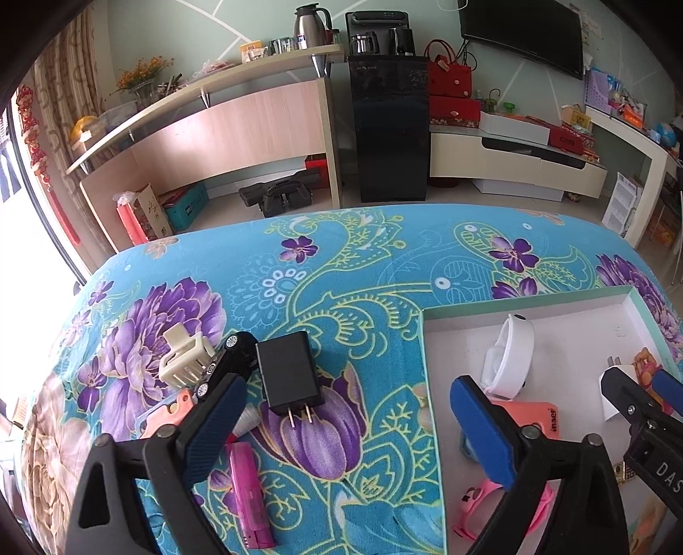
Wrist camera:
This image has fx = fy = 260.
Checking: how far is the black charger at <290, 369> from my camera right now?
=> It's 17.1 centimetres away.
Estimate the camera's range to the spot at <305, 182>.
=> Maybe 111.2 centimetres.
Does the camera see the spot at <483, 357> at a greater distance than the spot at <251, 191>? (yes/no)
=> no
